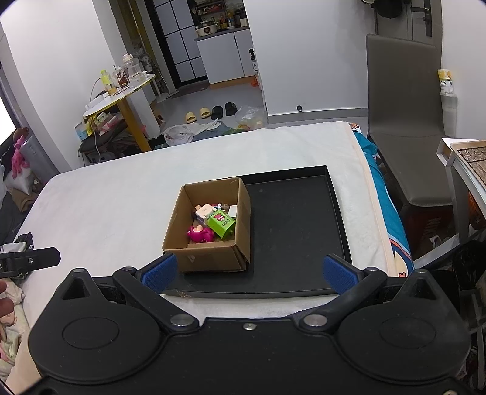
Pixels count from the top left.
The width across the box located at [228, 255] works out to eighteen centimetres.
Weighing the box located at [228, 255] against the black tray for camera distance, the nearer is the box.
